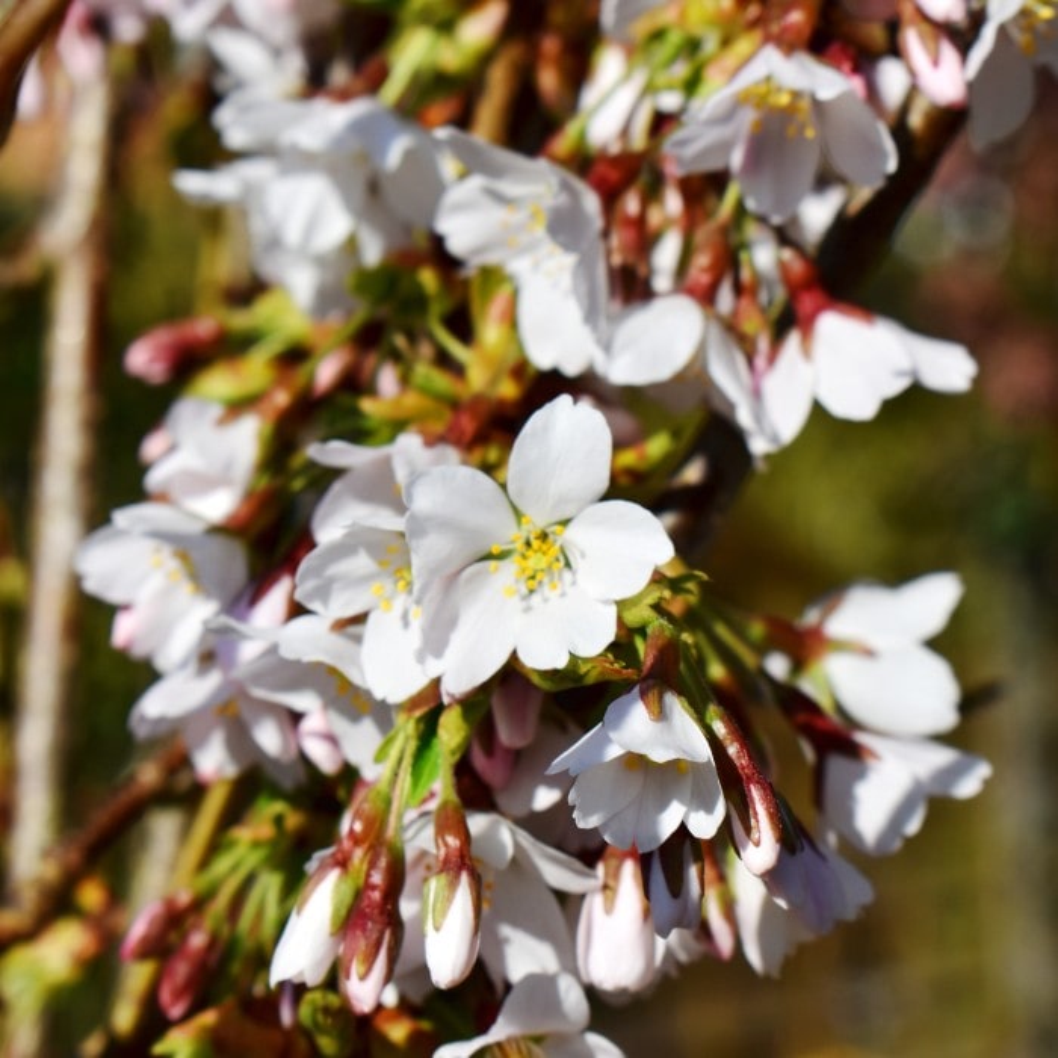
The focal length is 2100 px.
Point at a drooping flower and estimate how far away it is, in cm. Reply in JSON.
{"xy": [528, 550], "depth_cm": 23.9}
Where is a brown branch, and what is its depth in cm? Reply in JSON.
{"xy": [836, 278], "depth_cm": 27.0}
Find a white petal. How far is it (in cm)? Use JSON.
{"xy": [897, 689], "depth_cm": 27.1}
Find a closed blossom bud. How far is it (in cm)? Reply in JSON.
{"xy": [451, 901], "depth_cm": 22.4}
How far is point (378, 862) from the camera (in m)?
0.229
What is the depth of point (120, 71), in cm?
39.4
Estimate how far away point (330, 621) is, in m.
0.241
